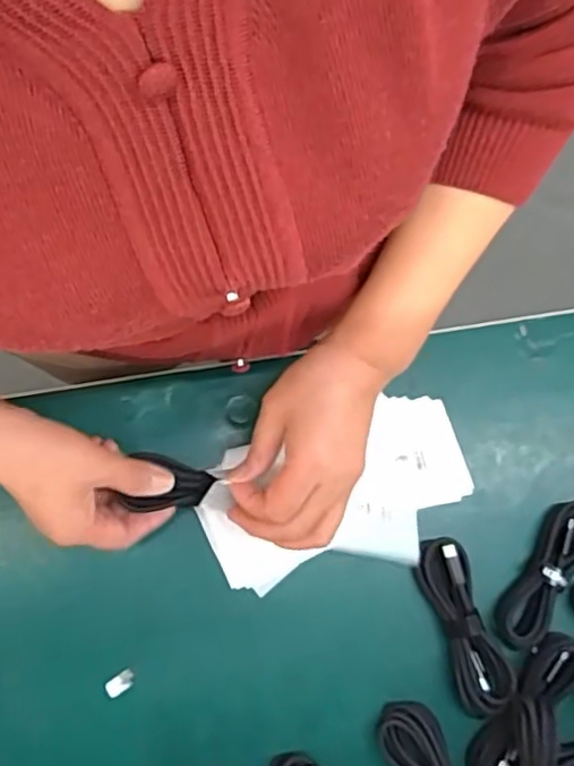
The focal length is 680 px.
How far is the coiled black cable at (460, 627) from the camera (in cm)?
46.8
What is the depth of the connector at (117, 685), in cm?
47.1
